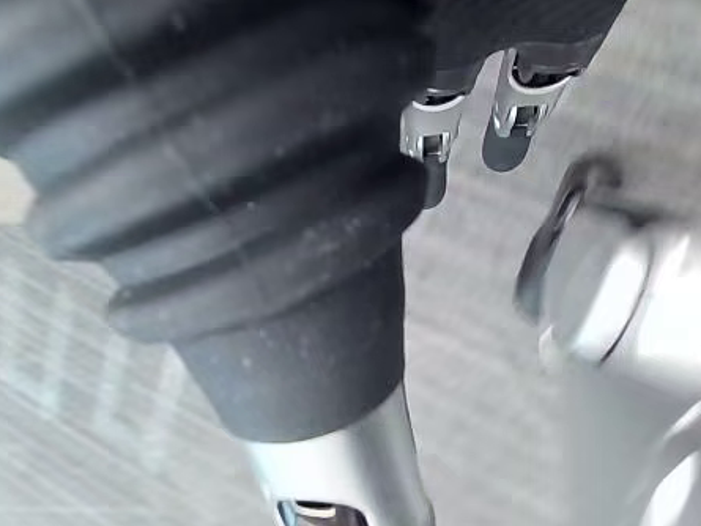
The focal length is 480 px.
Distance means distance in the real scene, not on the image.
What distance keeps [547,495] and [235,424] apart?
70.4 cm

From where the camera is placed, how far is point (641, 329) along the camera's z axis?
0.891ft

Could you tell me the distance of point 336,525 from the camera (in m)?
0.072

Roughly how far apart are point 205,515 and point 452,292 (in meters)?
0.610

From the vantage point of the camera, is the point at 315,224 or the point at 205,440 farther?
the point at 205,440

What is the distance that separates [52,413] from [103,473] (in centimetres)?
15.9

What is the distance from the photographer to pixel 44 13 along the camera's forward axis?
4.1 cm

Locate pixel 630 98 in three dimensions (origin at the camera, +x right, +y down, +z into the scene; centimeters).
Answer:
(28.7, -16.6, 55.0)

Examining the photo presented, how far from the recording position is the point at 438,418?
66.2 centimetres

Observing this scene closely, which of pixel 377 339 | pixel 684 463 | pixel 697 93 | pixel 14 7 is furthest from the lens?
pixel 697 93

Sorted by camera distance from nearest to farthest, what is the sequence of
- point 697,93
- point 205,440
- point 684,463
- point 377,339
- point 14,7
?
point 14,7 < point 377,339 < point 684,463 < point 697,93 < point 205,440

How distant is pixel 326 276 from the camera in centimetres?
5.7

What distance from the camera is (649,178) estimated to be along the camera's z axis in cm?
55.5

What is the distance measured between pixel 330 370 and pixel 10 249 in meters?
0.990

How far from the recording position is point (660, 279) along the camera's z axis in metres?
0.264

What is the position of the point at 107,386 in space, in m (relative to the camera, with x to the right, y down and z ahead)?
(-0.448, 0.227, 0.819)

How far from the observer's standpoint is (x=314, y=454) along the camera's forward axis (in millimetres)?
66

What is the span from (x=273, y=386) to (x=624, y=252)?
10.35 inches

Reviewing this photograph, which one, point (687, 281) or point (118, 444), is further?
point (118, 444)

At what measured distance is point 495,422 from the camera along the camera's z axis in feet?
2.106

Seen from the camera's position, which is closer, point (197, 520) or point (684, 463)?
point (684, 463)

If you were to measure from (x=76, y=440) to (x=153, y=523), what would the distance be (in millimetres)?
229

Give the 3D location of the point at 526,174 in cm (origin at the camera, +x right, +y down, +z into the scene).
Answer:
(19.7, -9.8, 58.2)
